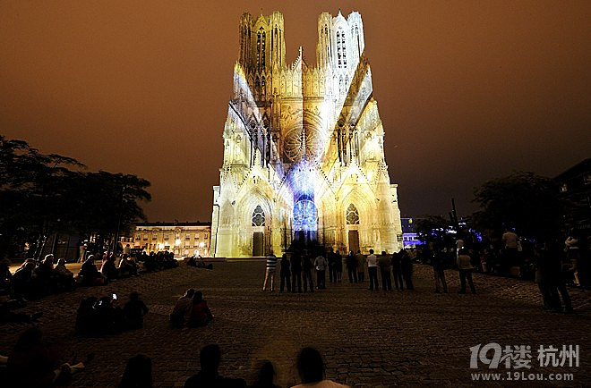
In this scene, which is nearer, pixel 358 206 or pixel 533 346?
pixel 533 346

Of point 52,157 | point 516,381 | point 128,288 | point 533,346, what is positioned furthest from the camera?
point 52,157

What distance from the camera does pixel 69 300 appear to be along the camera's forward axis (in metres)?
9.67

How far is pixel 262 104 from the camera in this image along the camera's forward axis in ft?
132

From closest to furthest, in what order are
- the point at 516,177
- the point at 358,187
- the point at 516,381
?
the point at 516,381
the point at 516,177
the point at 358,187

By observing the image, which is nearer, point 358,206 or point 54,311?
point 54,311

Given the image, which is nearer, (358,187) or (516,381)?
(516,381)

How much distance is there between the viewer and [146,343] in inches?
219

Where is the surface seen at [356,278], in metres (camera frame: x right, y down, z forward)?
(2.96, 4.08, 14.57)

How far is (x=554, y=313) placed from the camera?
23.5 feet

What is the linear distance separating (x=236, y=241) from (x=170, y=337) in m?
27.8

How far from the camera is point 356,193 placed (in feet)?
114

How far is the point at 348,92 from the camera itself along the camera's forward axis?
40625mm

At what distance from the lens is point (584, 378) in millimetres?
3707

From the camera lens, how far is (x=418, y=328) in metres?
5.99

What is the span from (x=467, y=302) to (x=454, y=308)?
1.19 meters

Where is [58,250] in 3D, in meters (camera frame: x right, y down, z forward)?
(-21.55, 5.17, 27.52)

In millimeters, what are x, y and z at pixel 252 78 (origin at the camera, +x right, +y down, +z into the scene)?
(-5732, -15626, 40750)

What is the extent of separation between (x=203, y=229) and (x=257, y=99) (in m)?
38.1

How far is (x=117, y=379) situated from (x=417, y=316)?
597 cm

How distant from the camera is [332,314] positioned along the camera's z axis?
7.45m

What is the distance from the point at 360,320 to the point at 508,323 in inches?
118

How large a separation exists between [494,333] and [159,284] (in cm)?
1373
